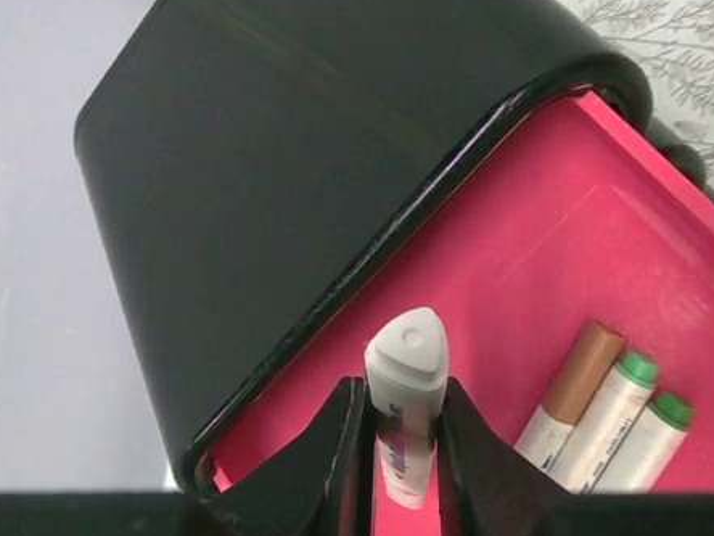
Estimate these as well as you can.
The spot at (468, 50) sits 0.189 meters from the camera.
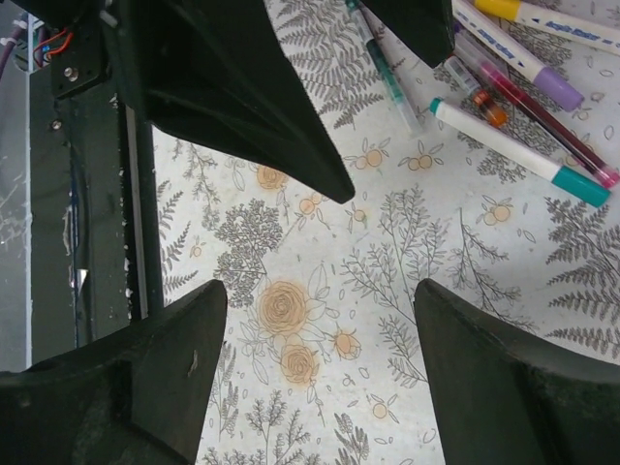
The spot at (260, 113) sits 0.134 meters from the camera.
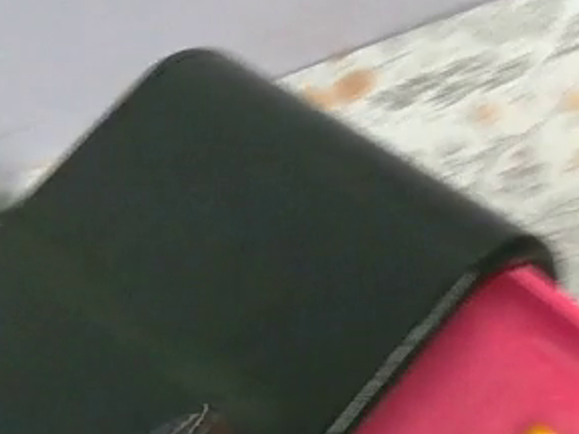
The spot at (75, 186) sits 0.370 meters from the camera.
